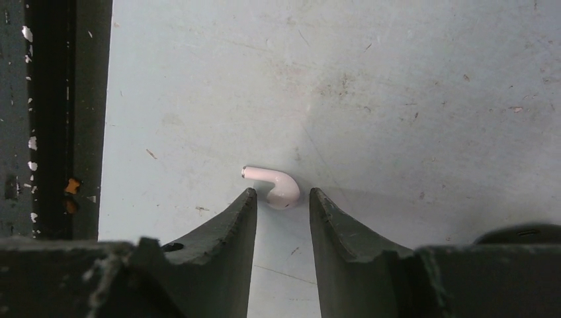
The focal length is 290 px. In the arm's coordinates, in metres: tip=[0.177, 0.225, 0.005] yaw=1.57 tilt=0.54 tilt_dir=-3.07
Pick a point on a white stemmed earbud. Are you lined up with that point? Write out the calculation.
White stemmed earbud: at (283, 195)
Where the gripper would land: (281, 192)
Error right in the image ≈ 0.001 m
Error up in the image ≈ -0.002 m
Image right, in the arm's axes = (cos(yaw), sin(yaw)) = (cos(1.57), sin(1.57)) = (0.001, 1.000)
Image up, in the arm's axes = (-sin(yaw), cos(yaw)) = (-1.000, 0.001)
Move = error right · image right + error up · image up = 0.001 · (0.001, 1.000) + (-0.002) · (-1.000, 0.001) = (0.002, 0.001) m
New position = tip + move = (0.177, 0.225) + (0.002, 0.001) = (0.179, 0.226) m
Length of the move = √(0.002² + 0.001²) = 0.002 m
Lined up (within 0.02 m)? 0.002 < 0.02, so yes
